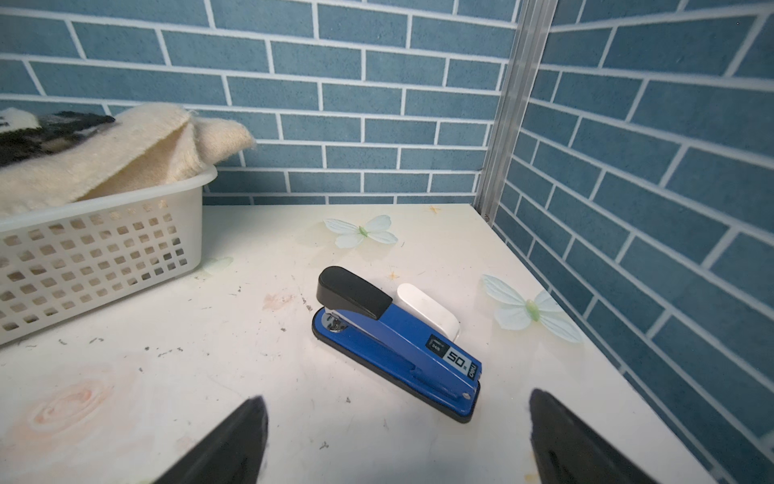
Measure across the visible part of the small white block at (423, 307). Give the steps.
Physical span ≈ 6.3 cm
Edges: (397, 289), (459, 331)
Span in the image = √((459 − 397)² + (331 − 289)²) = 75 px
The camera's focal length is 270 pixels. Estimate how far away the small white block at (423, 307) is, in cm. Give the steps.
Depth = focal length × physical span ÷ span in the image = 270 × 6.3 ÷ 75 = 22.7 cm
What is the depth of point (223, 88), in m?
0.38
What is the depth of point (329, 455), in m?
0.18
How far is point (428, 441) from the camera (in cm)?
18.8
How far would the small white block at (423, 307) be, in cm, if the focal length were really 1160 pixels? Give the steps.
Depth = focal length × physical span ÷ span in the image = 1160 × 6.3 ÷ 75 = 97.4 cm
